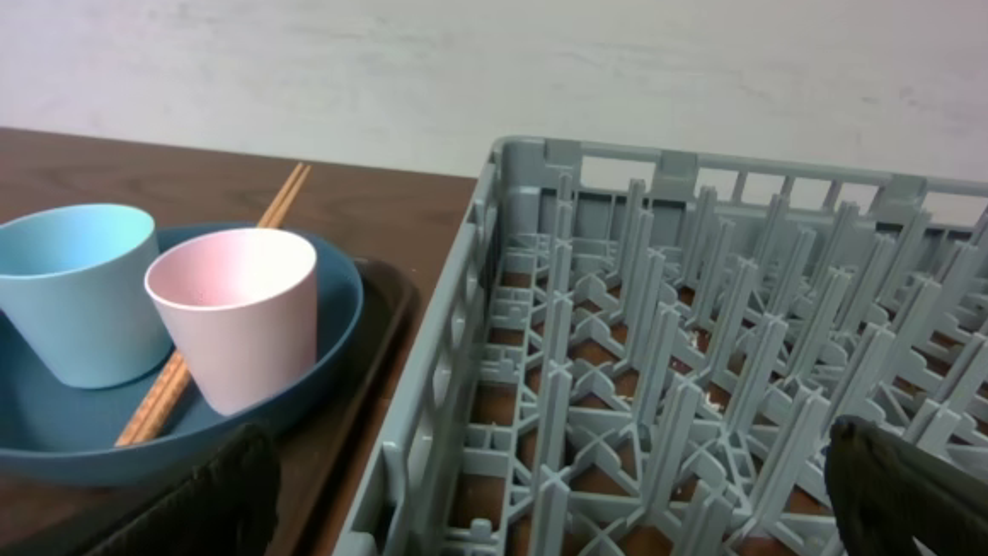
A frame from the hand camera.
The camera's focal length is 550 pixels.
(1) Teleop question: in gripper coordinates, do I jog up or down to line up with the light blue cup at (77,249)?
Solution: down
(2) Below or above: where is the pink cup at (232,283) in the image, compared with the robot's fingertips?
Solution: above
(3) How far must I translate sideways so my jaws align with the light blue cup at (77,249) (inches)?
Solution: left by 10.4 in
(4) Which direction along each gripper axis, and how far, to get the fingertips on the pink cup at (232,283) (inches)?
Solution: left by 6.8 in, down by 2.6 in and forward by 7.9 in
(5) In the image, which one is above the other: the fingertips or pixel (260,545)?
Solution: the fingertips
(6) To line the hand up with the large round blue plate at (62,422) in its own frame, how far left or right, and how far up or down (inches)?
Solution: left by 9.8 in and down by 4.8 in
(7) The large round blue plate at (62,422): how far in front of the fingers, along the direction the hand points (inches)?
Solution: 6.0 in
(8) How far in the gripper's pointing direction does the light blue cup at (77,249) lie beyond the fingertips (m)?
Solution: 0.212 m
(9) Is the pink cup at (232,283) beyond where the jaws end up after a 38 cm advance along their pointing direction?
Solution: no
